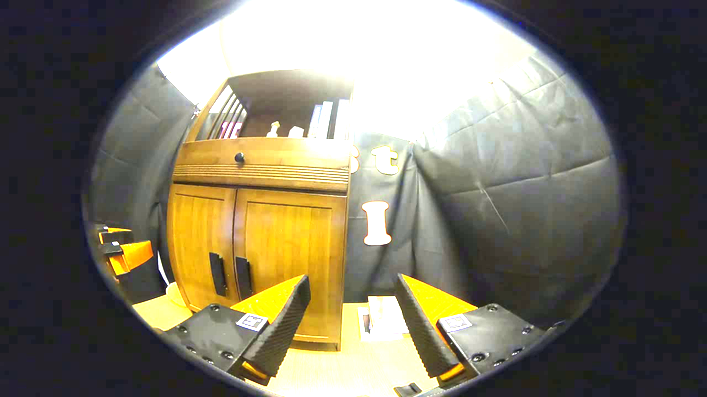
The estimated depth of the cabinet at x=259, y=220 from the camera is 37.6 cm.
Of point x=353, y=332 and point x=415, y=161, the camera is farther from point x=415, y=161.
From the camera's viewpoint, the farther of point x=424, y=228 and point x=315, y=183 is point x=424, y=228.
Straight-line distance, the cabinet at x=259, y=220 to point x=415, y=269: 96.5 cm.
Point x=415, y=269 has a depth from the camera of 99.5 cm.
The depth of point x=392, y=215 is 114.2 cm.
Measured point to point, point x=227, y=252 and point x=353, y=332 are 58.6 cm apart.
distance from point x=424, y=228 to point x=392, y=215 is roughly 23.0 cm
